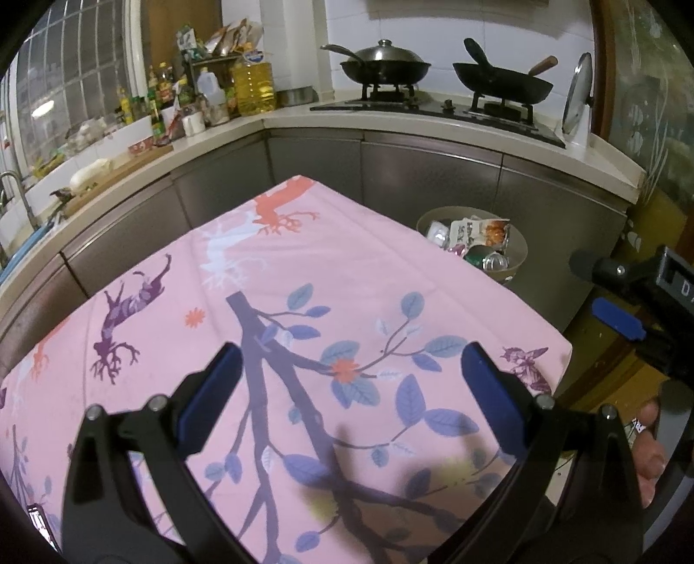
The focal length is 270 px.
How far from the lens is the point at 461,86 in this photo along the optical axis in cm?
81.6

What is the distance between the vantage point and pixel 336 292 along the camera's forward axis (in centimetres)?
32.0

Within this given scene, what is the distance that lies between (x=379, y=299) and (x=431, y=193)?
45.6 cm

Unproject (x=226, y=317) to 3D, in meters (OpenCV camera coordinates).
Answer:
(-0.151, 0.052, 0.297)

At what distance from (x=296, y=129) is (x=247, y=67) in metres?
0.432

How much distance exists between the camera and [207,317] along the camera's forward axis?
0.971ft

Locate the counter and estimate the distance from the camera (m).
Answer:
(477, 131), 0.488 m

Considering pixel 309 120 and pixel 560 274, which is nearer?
pixel 560 274

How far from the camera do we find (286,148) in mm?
814

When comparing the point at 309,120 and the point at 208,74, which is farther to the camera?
the point at 208,74

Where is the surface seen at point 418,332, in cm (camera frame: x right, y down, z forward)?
(7.3, 6.2, 27.5)

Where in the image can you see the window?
[65,95]

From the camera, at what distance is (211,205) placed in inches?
28.91

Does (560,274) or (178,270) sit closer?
(178,270)

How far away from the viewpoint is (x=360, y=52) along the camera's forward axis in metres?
0.645

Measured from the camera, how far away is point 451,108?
1.926 feet

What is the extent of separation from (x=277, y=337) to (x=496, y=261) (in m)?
0.347

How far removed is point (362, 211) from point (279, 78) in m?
1.059

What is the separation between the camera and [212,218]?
2.473 feet
